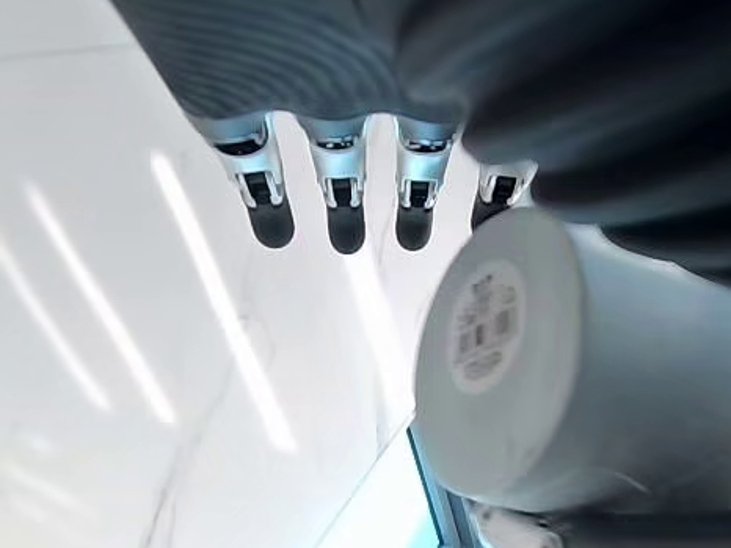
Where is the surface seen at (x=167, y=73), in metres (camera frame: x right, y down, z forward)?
(-0.039, -0.040, 0.097)

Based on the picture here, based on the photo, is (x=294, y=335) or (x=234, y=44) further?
(x=294, y=335)

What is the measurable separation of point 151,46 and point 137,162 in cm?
54.8

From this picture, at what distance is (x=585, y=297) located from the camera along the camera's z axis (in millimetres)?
179

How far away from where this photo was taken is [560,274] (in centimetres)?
19.1

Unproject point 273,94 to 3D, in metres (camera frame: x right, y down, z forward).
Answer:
(-0.017, -0.035, 0.094)

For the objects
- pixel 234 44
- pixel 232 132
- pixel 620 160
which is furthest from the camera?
pixel 232 132

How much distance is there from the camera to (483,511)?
218mm

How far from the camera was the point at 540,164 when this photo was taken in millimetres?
71

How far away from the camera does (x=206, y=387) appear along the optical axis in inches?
26.68

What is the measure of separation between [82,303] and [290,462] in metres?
0.406

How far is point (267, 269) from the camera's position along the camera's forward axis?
0.723 meters

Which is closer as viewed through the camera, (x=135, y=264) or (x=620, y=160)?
(x=620, y=160)

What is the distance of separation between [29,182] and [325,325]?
17.29 inches

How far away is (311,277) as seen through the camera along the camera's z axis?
2.555ft

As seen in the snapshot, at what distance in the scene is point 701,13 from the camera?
4.6 cm

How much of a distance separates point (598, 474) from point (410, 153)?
15.0 centimetres
